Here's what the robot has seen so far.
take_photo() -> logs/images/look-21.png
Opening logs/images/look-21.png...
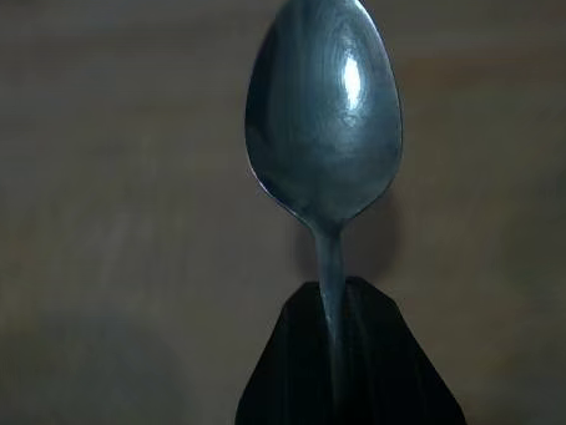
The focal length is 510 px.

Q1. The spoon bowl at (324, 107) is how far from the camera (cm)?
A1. 11.5 centimetres

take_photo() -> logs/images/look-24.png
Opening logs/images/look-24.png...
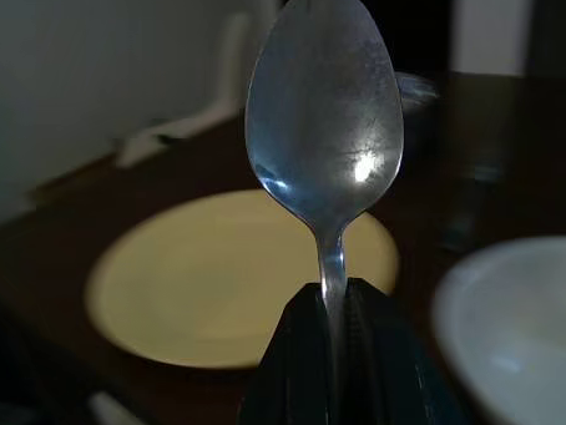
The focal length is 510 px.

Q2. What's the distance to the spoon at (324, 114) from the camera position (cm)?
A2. 12.3 centimetres

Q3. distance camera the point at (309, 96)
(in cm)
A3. 12.3 centimetres

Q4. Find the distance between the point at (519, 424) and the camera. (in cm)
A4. 18.4 centimetres

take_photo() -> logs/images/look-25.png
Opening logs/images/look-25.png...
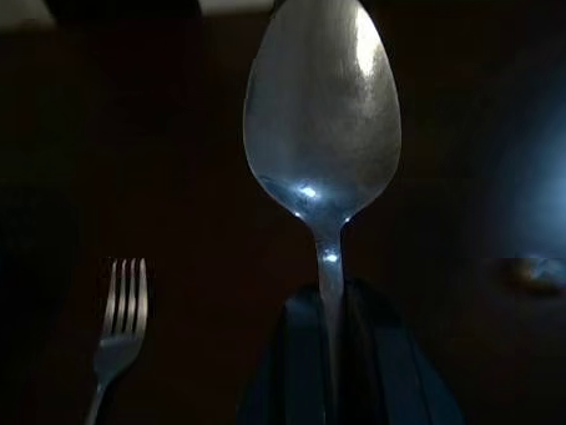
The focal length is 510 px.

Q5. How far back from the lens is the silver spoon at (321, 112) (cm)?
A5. 11.9 centimetres

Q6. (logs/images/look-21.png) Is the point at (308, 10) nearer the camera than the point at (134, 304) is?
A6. yes

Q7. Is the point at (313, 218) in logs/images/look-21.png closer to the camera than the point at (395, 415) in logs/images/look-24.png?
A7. no

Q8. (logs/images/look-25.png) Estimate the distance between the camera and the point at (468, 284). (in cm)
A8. 19.6 centimetres

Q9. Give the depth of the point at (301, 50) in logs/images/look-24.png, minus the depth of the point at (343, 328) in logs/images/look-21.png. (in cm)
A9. 3.7 centimetres

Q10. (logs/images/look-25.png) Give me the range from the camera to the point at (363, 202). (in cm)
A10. 11.9 centimetres

